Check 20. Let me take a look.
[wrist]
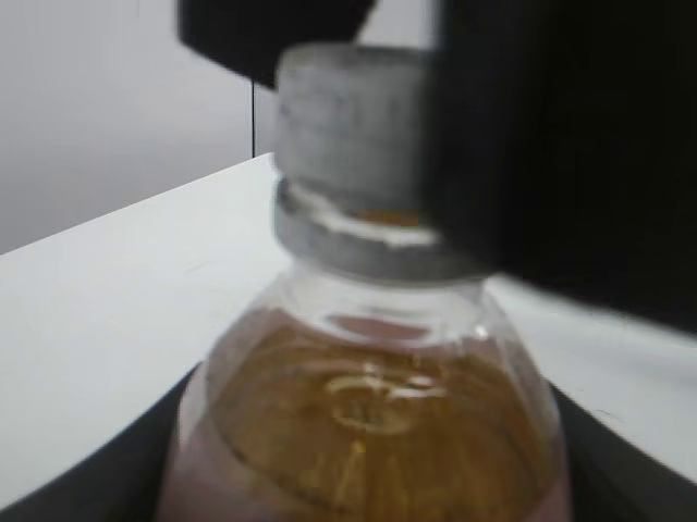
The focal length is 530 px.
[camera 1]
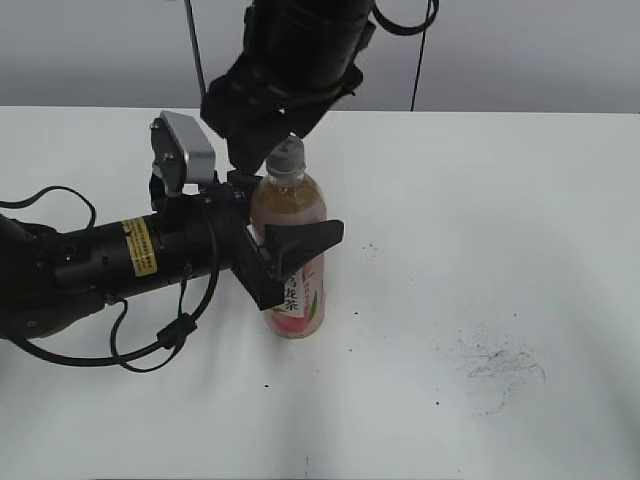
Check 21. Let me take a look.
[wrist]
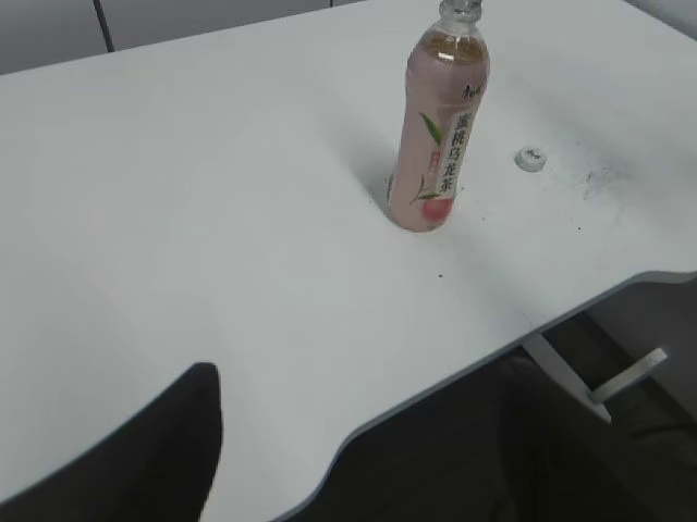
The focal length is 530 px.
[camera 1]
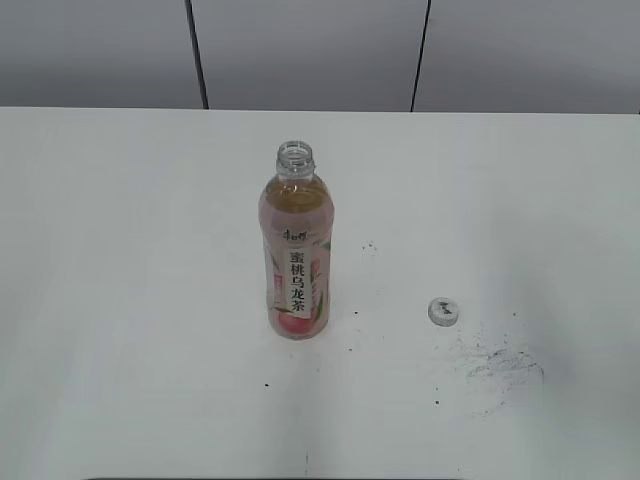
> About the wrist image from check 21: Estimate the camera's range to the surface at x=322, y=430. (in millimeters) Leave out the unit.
379
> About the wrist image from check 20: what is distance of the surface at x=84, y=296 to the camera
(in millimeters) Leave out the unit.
394
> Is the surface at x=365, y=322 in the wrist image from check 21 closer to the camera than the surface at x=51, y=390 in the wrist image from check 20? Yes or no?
No.
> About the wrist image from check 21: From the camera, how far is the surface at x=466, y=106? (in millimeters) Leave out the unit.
406
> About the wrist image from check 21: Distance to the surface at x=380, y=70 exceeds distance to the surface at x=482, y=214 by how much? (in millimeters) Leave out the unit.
157
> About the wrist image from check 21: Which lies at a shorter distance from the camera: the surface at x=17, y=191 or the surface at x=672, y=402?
surface at x=17, y=191
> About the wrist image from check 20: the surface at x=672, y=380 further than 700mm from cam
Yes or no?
No.
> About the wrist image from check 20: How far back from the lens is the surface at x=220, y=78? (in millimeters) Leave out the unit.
708
